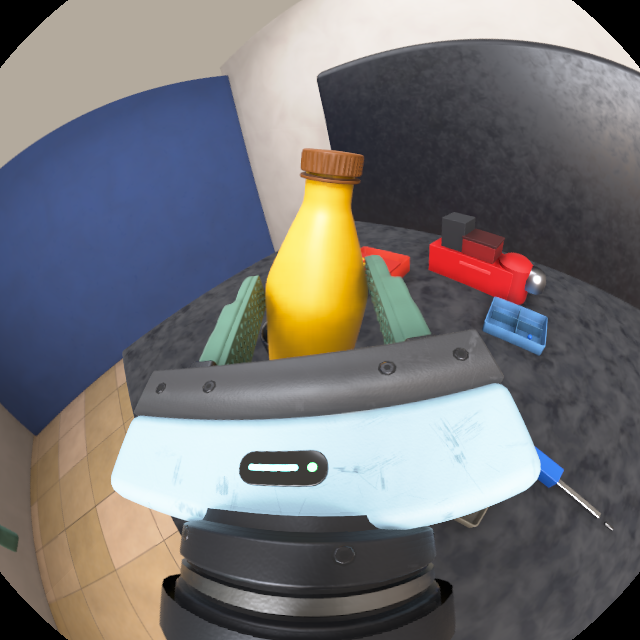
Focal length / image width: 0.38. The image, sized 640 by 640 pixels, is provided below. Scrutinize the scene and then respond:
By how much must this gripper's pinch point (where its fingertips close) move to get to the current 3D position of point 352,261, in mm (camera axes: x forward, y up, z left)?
(-28, 4, -21)

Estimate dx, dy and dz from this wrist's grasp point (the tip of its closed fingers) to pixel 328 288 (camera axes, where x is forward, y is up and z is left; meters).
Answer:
(-0.030, -0.010, -0.008)

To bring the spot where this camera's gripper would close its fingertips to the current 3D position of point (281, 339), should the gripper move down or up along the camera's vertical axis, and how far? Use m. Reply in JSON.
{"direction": "down", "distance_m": 0.037}

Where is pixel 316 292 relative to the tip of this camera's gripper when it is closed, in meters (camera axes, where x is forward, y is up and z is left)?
(-0.030, -0.012, -0.002)

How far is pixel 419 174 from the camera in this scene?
3.267 feet

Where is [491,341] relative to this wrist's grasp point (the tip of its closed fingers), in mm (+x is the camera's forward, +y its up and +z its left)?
(305, -74, -387)

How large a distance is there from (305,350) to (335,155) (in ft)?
0.342

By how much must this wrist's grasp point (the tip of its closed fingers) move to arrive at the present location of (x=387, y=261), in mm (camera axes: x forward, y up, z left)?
(537, 146, -202)

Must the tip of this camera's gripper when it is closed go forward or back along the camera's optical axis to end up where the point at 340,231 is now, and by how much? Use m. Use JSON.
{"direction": "back", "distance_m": 0.038}

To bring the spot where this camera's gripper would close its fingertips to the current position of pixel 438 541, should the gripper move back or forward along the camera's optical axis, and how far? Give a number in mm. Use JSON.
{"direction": "forward", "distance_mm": 58}

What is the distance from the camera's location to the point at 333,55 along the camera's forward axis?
3.164 feet

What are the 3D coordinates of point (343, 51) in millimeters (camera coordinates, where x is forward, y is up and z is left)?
(908, 1765, -155)

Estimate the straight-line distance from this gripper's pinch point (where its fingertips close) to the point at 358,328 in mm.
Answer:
42

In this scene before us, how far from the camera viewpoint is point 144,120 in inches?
51.20

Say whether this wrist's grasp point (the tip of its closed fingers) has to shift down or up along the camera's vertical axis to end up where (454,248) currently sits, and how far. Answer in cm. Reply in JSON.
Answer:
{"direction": "up", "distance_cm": 18.0}

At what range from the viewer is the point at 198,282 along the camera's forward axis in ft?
7.923

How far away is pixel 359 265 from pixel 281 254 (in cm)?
4.2

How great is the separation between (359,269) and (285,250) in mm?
40

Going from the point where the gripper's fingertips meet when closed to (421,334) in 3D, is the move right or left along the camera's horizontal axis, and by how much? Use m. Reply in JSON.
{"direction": "right", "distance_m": 0.040}

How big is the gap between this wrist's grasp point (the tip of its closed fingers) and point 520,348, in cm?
53.2
